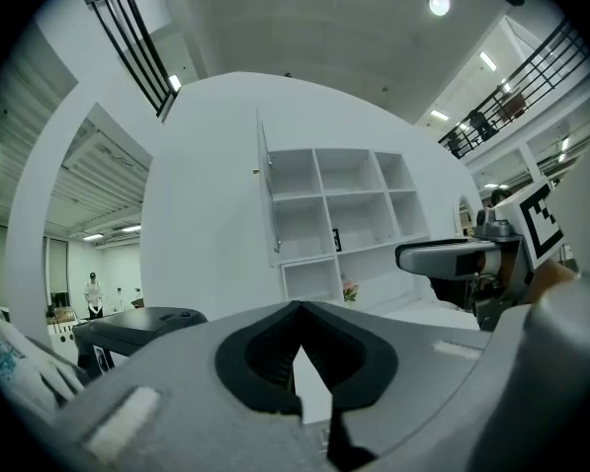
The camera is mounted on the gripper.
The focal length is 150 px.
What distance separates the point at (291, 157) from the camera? About 84.7cm
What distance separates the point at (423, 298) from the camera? About 87.5cm
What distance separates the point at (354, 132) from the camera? About 112.9cm
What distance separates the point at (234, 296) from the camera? About 87.6cm
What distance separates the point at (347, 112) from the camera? About 117.6cm
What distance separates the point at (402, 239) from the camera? About 75.6cm
